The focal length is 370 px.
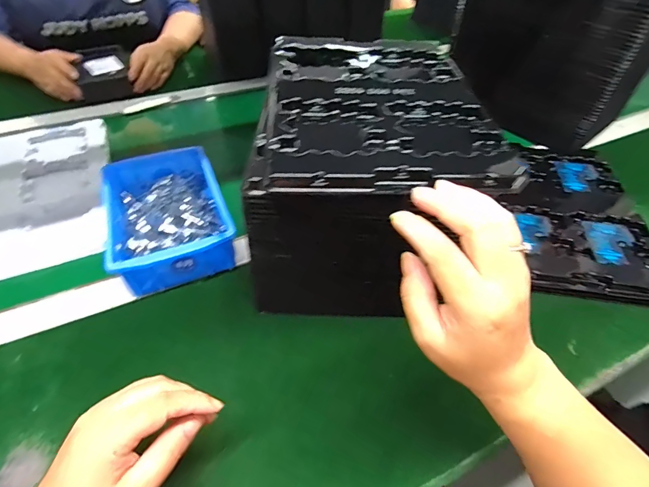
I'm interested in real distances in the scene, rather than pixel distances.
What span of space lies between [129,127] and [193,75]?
31.4 centimetres

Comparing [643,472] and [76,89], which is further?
[76,89]

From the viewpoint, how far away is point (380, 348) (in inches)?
14.83

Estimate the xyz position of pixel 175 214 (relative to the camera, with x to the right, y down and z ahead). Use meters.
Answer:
(-0.188, -0.037, 0.464)

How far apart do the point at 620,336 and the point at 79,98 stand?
930mm

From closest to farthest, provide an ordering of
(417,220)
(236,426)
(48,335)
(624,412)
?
(417,220), (236,426), (48,335), (624,412)

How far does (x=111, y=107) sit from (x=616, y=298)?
0.880 meters

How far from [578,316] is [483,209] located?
0.959 ft

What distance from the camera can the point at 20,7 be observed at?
0.765m

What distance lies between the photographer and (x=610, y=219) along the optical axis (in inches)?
19.83

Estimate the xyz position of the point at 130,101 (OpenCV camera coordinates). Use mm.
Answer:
(-387, -282, 733)

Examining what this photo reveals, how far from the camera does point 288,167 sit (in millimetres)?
275

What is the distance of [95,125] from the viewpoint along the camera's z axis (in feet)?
2.133

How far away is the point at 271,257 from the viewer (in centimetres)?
35.9

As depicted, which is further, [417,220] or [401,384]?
[401,384]

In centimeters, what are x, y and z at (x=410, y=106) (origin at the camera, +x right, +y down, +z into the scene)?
(8.6, -13.7, 36.8)

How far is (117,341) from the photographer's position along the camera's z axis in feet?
1.274

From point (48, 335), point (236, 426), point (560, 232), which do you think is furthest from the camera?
point (560, 232)

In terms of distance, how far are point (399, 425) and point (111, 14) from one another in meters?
1.020

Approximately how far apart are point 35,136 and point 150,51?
299mm

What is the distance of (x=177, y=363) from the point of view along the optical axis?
1.244ft

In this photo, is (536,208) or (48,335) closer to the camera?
(48,335)

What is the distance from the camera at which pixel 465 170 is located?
29.5 cm
